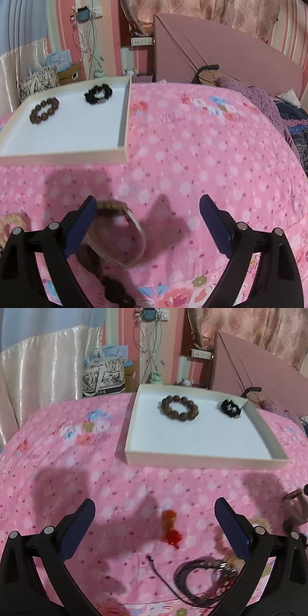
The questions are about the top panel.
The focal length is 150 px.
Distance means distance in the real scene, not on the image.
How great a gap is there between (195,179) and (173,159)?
4.2 centimetres

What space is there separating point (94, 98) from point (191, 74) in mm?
874

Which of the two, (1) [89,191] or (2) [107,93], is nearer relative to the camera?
(1) [89,191]

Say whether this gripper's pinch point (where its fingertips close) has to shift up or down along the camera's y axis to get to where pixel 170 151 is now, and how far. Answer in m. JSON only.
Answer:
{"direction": "up", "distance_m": 0.041}

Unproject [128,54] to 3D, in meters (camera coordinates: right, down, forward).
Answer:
(-0.179, -0.727, 0.879)

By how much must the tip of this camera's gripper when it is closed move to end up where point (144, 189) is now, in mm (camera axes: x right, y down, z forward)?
(-6, 7, 50)

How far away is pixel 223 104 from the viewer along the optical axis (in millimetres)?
316

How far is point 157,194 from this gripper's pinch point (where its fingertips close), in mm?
48

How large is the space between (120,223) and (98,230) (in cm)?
2.8

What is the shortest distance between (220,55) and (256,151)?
1.007m

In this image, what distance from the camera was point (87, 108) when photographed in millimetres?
289

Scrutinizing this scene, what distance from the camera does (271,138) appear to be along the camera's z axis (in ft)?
0.833

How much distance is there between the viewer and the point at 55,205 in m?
0.155

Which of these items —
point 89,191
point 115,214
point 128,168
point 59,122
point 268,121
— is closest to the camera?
point 115,214

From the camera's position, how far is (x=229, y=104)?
322 mm

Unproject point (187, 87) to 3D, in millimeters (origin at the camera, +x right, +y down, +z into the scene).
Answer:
(90, -177, 356)

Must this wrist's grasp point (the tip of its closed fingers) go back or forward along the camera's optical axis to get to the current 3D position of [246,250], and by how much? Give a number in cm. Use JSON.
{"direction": "back", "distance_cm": 8.0}

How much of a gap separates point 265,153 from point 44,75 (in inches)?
36.52

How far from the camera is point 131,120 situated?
26.1cm

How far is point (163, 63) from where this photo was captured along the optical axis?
0.844 metres

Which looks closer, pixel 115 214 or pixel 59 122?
pixel 115 214

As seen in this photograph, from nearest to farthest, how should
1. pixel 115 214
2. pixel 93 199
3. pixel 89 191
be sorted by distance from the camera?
pixel 93 199 → pixel 115 214 → pixel 89 191

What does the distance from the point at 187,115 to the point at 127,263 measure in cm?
25.7

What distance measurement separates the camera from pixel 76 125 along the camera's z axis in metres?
0.254

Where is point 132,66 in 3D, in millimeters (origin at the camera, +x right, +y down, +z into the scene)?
(-153, -665, 955)

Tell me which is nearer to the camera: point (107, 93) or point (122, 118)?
point (122, 118)

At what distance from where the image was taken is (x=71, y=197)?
16.7 centimetres
